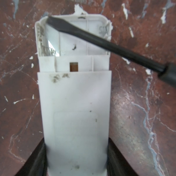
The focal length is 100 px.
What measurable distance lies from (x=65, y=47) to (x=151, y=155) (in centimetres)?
12.2

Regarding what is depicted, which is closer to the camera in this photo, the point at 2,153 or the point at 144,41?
the point at 144,41

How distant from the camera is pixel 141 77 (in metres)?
0.086

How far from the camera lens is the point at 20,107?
92 millimetres

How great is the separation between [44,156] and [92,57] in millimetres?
81

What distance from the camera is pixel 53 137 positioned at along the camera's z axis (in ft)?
0.243

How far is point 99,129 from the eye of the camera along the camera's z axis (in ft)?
0.249

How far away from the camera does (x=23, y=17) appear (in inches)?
2.95

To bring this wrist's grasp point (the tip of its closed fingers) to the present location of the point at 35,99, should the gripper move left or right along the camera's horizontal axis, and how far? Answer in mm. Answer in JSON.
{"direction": "left", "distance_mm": 40}

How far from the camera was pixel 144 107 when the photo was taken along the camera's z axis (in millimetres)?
92

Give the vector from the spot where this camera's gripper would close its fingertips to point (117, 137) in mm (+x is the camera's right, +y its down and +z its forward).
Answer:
(38, -7, 5)

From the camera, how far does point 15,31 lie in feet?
0.254

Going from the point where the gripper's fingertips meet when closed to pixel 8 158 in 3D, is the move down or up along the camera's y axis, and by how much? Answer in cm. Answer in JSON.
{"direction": "down", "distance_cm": 2.5}

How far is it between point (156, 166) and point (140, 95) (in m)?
0.073

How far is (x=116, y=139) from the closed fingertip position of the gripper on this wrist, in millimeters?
38

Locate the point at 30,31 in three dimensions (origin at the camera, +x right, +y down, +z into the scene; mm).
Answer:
(-48, -44, 77)

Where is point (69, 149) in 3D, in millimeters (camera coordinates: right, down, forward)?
(-15, 45, 76)

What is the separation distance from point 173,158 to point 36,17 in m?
0.171

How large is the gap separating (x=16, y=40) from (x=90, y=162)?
0.113 m

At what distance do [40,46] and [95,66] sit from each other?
41 millimetres

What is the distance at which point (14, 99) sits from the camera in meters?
0.090

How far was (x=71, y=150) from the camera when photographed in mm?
77

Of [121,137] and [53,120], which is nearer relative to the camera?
[53,120]

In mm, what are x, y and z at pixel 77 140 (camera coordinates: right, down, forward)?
(-8, 37, 75)
